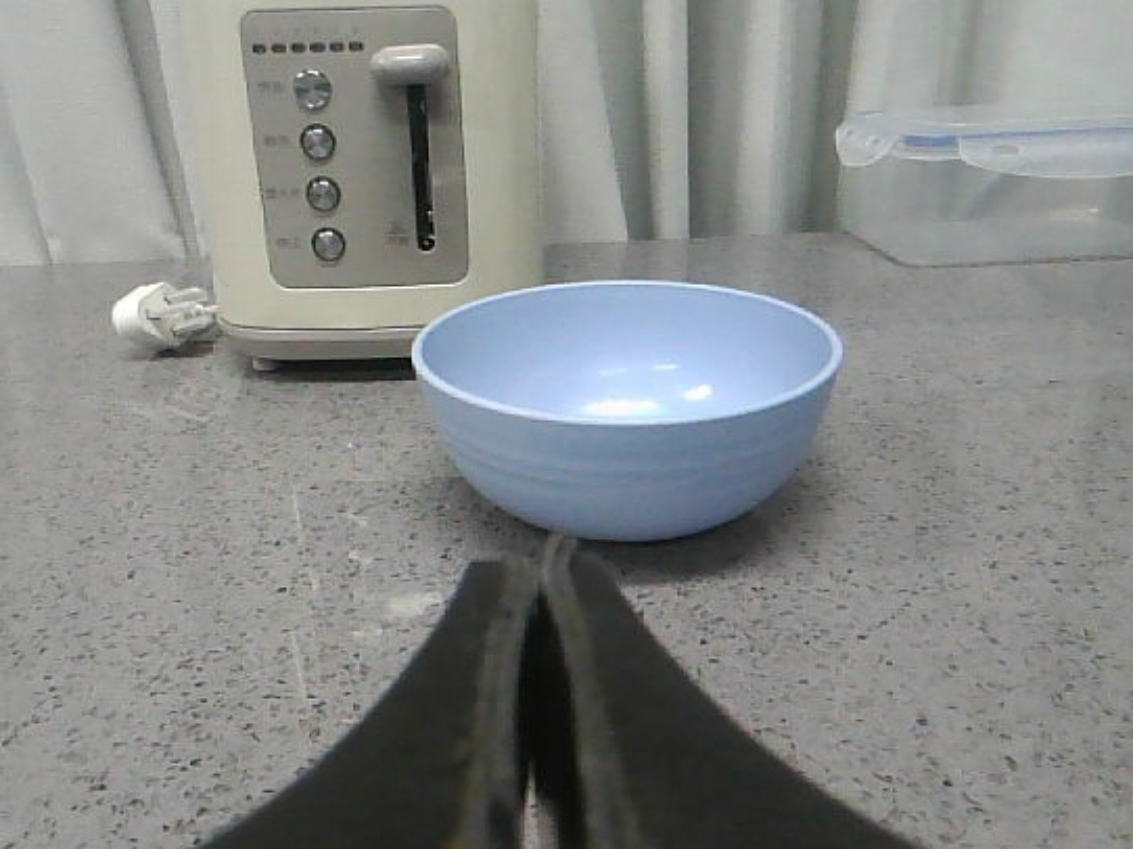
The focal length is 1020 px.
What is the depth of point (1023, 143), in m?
0.565
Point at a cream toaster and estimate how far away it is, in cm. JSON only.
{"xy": [362, 143], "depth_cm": 40.8}
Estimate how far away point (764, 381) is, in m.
0.355
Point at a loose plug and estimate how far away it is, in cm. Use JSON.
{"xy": [157, 312], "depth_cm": 47.8}
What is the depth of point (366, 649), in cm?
26.9
